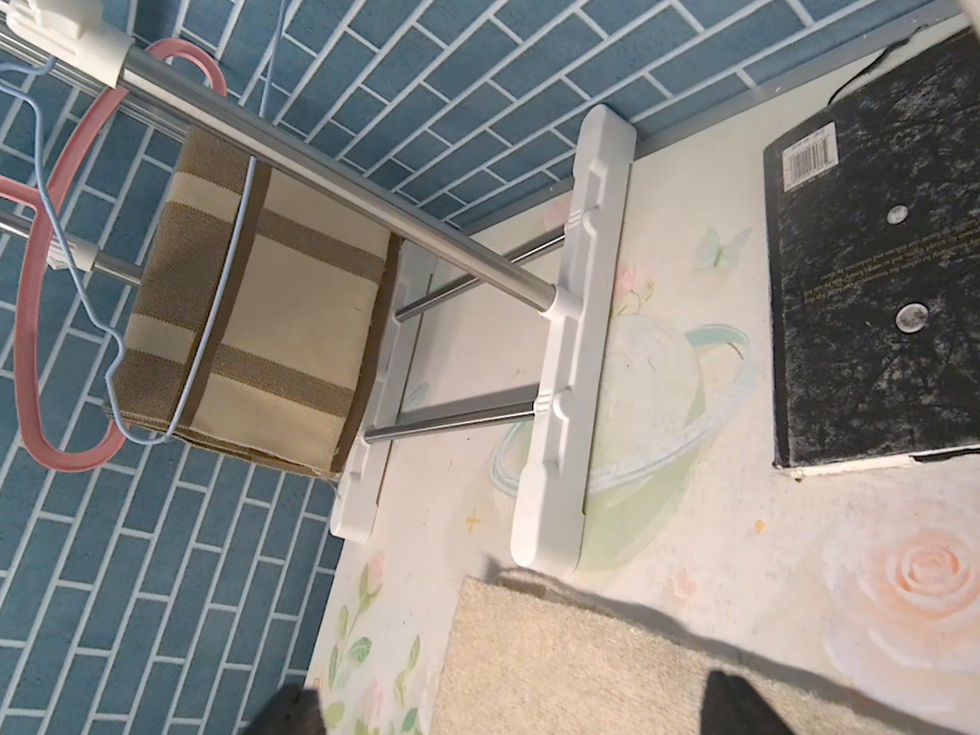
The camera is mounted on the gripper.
Only counting the approach direction, the black book at pixel 957,339 is forward of the fingertip plane by 20cm.
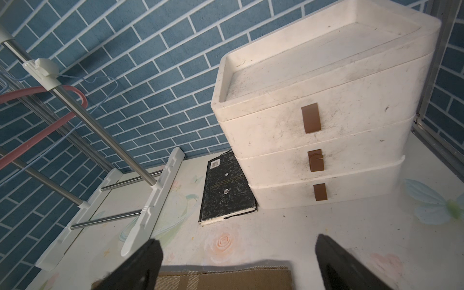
Only counting the approach direction, the black book is forward of the fingertip plane by 26cm.
